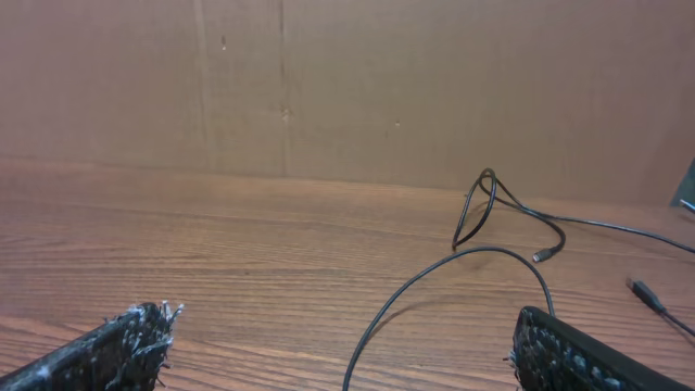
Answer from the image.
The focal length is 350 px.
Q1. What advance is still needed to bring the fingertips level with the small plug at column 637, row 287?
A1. Approximately 23.5 cm

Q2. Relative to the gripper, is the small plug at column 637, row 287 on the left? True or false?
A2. False

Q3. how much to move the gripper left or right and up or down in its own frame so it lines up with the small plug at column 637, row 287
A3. 31.9 cm right, 18.0 cm down

